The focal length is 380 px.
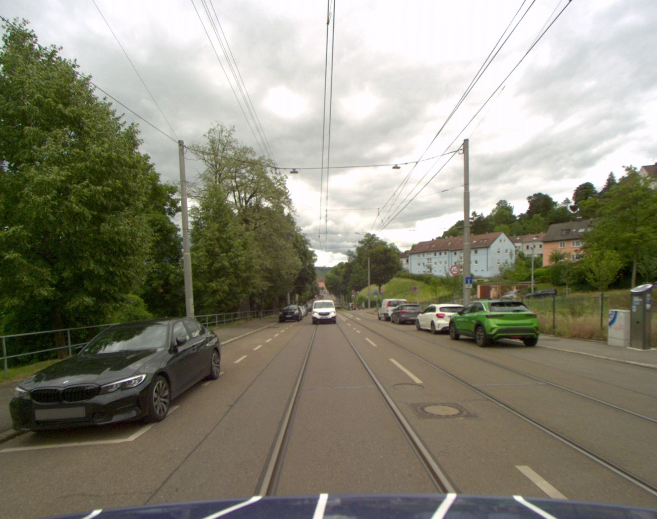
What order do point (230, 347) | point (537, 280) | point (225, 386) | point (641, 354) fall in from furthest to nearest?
point (537, 280)
point (230, 347)
point (641, 354)
point (225, 386)

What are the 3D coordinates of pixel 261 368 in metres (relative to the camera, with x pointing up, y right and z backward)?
(-2.88, -1.77, -9.62)

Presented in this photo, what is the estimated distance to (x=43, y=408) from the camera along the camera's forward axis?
4.37 meters

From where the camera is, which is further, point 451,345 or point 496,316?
point 451,345

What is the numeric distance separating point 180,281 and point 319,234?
1080 centimetres

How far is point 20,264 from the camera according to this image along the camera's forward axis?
8.57 metres

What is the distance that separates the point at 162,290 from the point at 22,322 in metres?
16.7

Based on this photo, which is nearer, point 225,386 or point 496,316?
point 225,386

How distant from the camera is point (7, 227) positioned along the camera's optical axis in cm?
943

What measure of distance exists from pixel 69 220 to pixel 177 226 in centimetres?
1455

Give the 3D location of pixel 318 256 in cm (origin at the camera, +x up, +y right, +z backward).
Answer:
(33, -178, -6516)

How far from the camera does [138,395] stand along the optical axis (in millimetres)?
4785

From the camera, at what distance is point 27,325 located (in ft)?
34.6

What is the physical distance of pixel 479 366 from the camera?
921 cm

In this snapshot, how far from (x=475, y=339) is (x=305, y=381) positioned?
7030mm

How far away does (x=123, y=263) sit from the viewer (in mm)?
10092

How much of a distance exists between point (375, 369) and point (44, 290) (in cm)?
811

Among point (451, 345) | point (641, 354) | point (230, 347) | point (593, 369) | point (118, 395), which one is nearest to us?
point (118, 395)

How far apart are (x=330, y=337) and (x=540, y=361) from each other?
30.2ft

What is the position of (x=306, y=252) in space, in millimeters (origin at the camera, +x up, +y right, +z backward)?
(1042, -3744, -63755)

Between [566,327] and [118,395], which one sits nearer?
[118,395]

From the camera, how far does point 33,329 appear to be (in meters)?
11.2

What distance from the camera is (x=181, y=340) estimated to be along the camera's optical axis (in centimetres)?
792
